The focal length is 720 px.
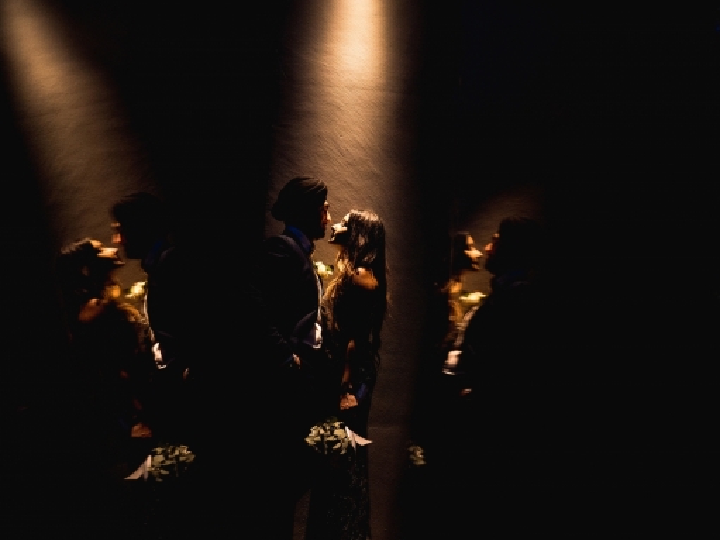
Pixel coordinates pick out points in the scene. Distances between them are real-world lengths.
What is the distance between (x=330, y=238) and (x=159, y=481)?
5.74ft

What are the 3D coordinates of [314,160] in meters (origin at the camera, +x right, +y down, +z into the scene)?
(-0.29, -0.70, 4.60)

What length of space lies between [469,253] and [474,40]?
1469mm

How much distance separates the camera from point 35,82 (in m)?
4.25

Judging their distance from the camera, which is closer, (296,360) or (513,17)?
(296,360)

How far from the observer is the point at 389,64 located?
4.73m

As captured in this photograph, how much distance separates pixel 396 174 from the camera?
4755 mm

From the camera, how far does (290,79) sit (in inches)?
180

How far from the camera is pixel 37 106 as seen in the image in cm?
425

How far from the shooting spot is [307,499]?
4.63 meters

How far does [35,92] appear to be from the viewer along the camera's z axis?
168 inches

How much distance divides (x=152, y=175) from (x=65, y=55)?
854 millimetres

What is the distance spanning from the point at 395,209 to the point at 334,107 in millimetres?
763

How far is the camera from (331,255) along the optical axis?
15.0ft

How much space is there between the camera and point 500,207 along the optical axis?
485cm

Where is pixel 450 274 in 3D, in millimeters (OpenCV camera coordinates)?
(587, 28, 4670)

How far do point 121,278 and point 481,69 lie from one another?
2.71m

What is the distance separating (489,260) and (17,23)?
321 cm

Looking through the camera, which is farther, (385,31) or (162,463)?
(385,31)

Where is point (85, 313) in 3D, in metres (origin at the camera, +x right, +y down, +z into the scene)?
(-1.52, 0.24, 3.98)
